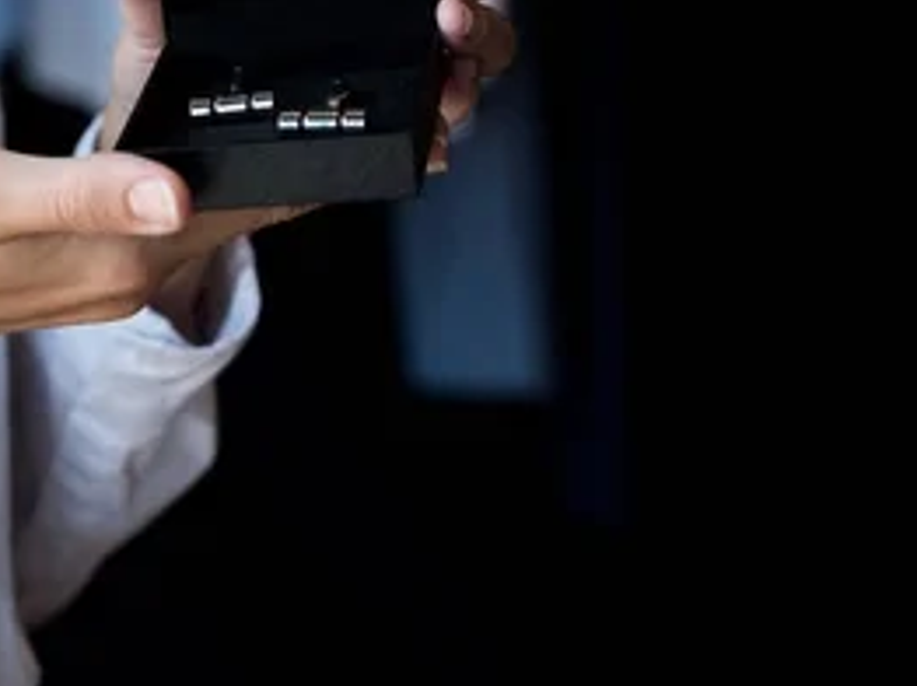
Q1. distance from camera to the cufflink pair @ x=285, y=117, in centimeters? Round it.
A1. Around 100 centimeters.

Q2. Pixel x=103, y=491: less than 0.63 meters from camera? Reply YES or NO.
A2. NO

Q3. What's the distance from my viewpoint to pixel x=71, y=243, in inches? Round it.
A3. I'd estimate 38 inches.

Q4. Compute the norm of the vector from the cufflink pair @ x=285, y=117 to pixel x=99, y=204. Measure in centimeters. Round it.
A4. Approximately 8 centimeters.

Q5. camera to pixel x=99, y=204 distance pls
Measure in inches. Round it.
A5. It's 37 inches away.

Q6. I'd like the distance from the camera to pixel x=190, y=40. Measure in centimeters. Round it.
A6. Its depth is about 111 centimeters.

